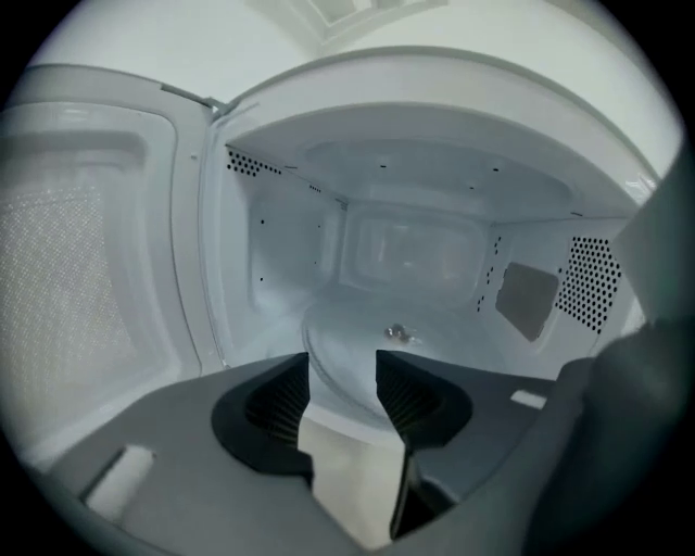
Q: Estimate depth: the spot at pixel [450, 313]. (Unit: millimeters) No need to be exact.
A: 274 mm
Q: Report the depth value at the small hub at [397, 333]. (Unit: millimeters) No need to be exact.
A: 209 mm
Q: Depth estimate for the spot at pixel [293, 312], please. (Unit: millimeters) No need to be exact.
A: 212 mm
